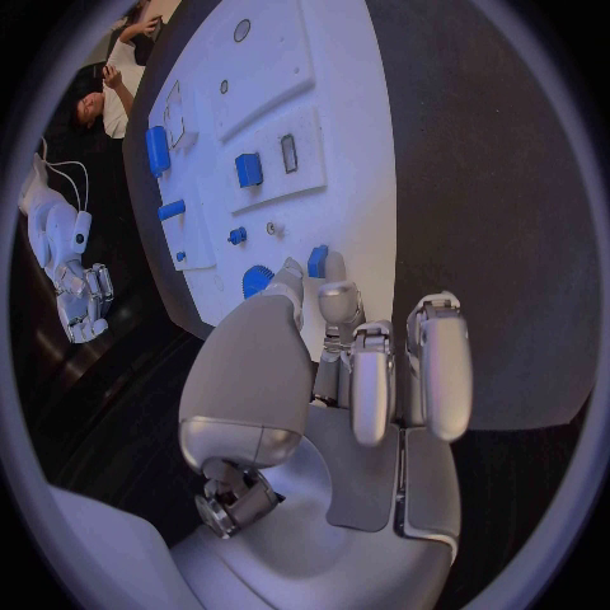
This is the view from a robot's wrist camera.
Q1. the depth at the spot at pixel (245, 287)?
Options: 286mm | 199mm
A1. 199mm

Q2. the depth at the spot at pixel (176, 423)?
Options: 503mm | 4905mm | 2296mm | 1074mm
A2. 503mm

Q3. the depth at the spot at pixel (463, 280)?
Options: 224mm | 105mm | 482mm | 1035mm
A3. 105mm

Q4. the depth at the spot at pixel (184, 167)?
Options: 263mm | 180mm
A4. 180mm

Q5. the depth at the spot at pixel (332, 153)?
Options: 222mm | 111mm | 56mm | 28mm
A5. 111mm

Q6. the depth at the spot at pixel (371, 314)?
Options: 312mm | 153mm
A6. 153mm

Q7. Please compute the straight-line distance between the spot at pixel (332, 153) and the spot at pixel (371, 314).
Options: 227mm | 30mm | 58mm | 115mm
A7. 115mm

Q8. How far away from the viewer does the spot at pixel (267, 219) sit?
Options: 77mm | 163mm
A8. 163mm

